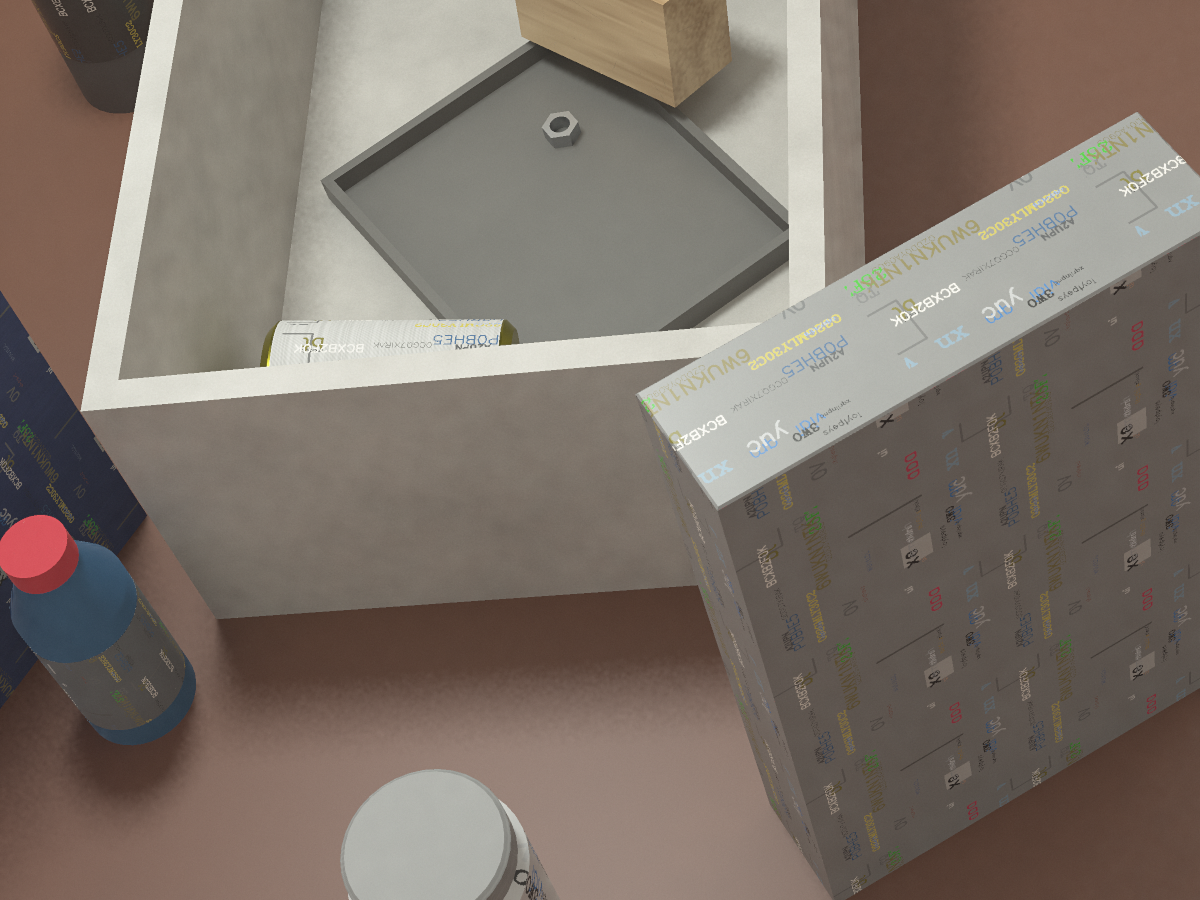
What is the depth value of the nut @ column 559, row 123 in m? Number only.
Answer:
1.26
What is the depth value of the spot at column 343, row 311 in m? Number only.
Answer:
1.23
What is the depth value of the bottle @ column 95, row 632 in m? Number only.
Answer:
1.05
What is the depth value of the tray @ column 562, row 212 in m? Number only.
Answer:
1.23
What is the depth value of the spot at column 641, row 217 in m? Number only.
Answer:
1.22
